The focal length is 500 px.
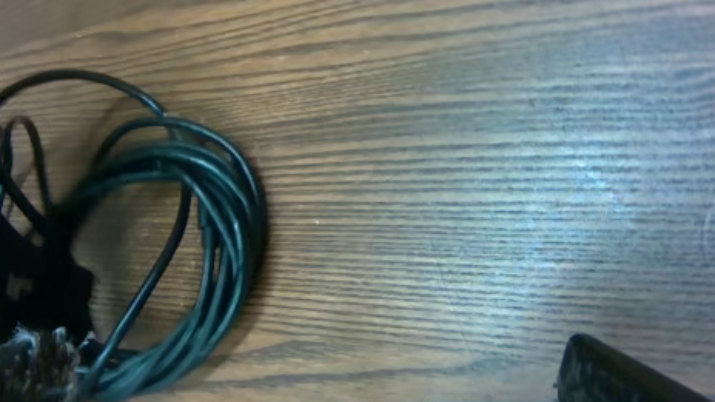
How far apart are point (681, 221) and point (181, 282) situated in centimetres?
19.1

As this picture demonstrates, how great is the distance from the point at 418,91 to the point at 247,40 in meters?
0.09

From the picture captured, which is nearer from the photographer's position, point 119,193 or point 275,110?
point 275,110

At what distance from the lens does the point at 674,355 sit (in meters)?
0.15

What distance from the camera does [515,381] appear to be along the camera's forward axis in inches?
6.59

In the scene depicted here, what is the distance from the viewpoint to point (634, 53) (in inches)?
6.60

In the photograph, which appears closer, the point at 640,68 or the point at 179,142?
the point at 640,68

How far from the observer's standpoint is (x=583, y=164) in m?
0.17

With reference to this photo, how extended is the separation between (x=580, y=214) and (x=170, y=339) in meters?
0.16

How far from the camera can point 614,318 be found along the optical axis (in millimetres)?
160

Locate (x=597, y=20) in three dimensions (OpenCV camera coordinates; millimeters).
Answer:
(81, -62, 173)

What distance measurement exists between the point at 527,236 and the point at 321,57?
0.11m

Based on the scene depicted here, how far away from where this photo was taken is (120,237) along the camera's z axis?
0.24m

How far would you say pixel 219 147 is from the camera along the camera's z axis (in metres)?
0.22

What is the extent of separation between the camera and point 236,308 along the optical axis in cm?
19.9

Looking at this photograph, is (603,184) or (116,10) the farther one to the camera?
(116,10)

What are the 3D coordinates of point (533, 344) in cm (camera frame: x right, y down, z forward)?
(5.6, 4.6, 16.7)
